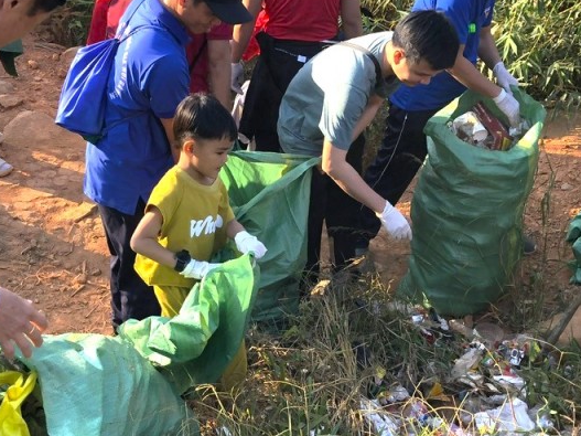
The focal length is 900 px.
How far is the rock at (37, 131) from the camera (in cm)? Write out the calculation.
Endpoints: (3, 130), (72, 138)
Actual size: about 39.2 cm
Size in the image = sqrt((72 - 3)^2 + (138 - 130)^2) = 69 px
Distance from the camera = focal length * actual size / size in the image = 900 * 39.2 / 69 = 511.3 cm
